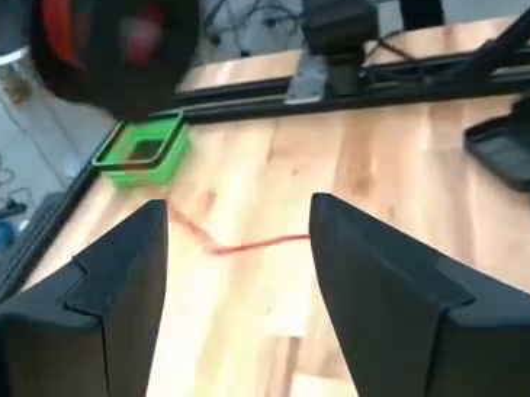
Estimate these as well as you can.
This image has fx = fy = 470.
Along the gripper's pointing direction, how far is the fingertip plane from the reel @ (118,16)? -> 0.113 m
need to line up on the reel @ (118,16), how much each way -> left by 0.045 m, up by 0.036 m
